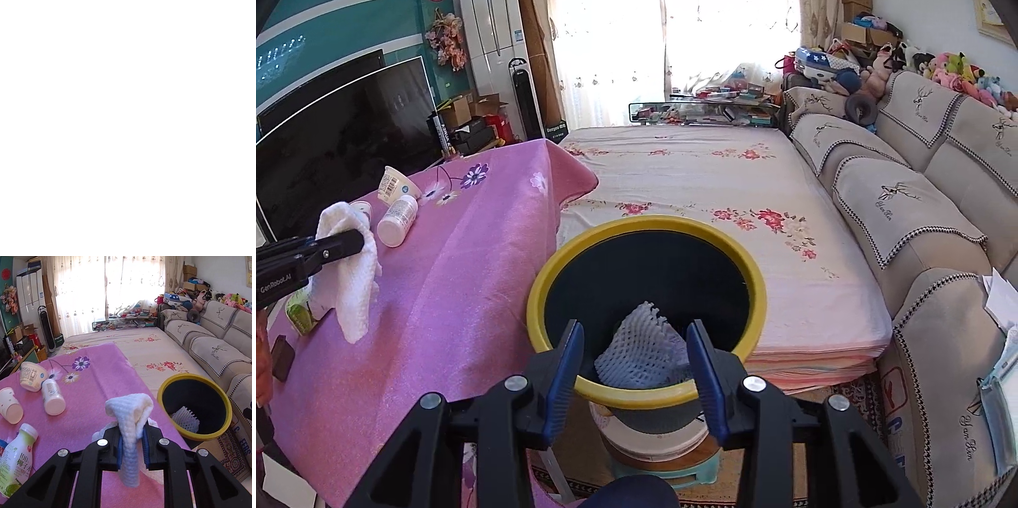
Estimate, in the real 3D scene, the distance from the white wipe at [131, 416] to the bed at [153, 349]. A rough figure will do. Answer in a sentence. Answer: The white wipe at [131, 416] and the bed at [153, 349] are 157 centimetres apart.
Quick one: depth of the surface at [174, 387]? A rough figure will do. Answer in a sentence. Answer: Measured from the camera, the surface at [174, 387] is 39 centimetres away.
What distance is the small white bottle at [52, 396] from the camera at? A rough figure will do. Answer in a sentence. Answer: The camera sees the small white bottle at [52, 396] at a depth of 22 centimetres.
